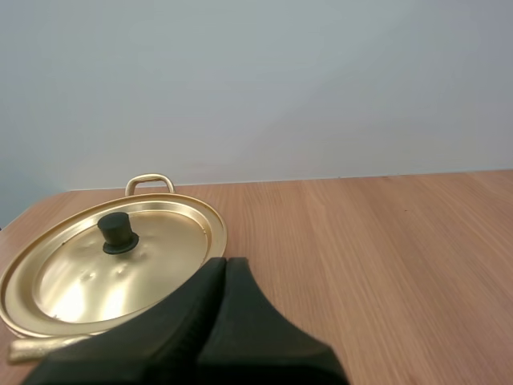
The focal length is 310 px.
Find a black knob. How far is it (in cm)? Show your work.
Pixel: (118, 233)
Edges: (113, 212), (122, 252)
Apparent size = sqrt((122 - 113)^2 + (252 - 212)^2) = 41 px
Physical size: about 3.2 cm
Depth = focal length * physical size / apparent size = 310 * 3.2 / 41 = 24.2 cm
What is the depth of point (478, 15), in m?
0.390
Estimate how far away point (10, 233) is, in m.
0.410
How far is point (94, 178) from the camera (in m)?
0.497
